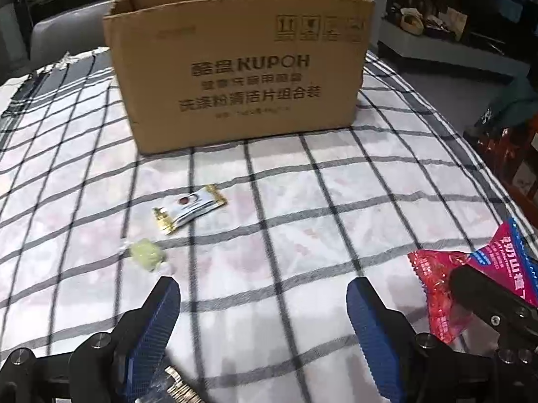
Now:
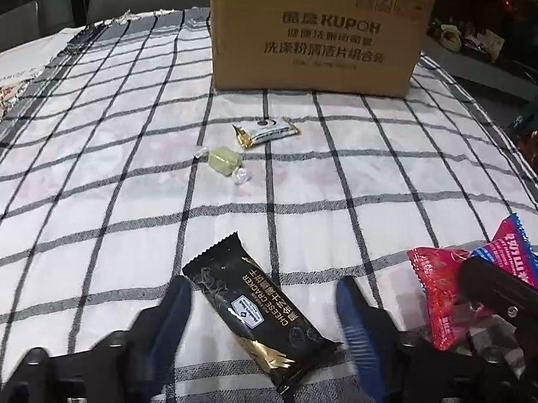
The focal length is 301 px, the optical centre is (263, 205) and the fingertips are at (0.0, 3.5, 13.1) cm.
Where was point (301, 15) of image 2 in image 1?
[214, 64]
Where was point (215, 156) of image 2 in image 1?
[135, 253]
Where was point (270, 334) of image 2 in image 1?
out of view
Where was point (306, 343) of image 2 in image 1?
out of view
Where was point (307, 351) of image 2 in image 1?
out of view
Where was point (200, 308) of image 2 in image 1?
out of view
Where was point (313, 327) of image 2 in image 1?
out of view
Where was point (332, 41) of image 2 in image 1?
[255, 85]
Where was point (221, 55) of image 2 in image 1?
[137, 124]
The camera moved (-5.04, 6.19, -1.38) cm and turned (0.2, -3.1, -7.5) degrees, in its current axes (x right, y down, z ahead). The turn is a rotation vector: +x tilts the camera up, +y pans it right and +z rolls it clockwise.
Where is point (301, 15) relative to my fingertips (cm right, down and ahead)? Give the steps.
Same point in image 1: (214, 64)
Lens distortion: too large to triangulate
Depth ≈ 24.5 cm
Right of the camera ≈ 3.7 cm
Down from the camera ≈ -18.2 cm
Offset = (right, down, depth) − fingertips = (3.7, -18.2, 24.5) − (0.0, 3.5, 13.1) = (3.7, -21.7, 11.4) cm
Between the fingers? no
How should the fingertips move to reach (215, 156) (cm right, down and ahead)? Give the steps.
Same point in image 1: (135, 253)
Lens distortion: small
Without the rotation = (135, 253) rotated by (-0.2, 3.1, 7.5) degrees = (149, 237)
Parallax in y = 237 − 156 = 81 px
Pixels from centre = 237 − 205 = 32 px
Depth = (focal length × move down − pixels from centre × move ahead) / parallax = (301 × 6.19 − 32 × (-1.38)) / 81 = (1863.19 − (-44.16)) / 81 = 1907.35 / 81 = 23.5 cm
Right of the camera = (x − centre x) × depth / focal length = (215 − 263) × 23.5 / 301 = -3.7 cm
Down from the camera = (y − centre y) × depth / focal length = (156 − 205) × 23.5 / 301 = -3.8 cm
Offset = (right, down, depth) − fingertips = (-3.7, -3.8, 23.5) − (0.0, 3.5, 13.1) = (-3.7, -7.3, 10.4) cm
Between the fingers? no
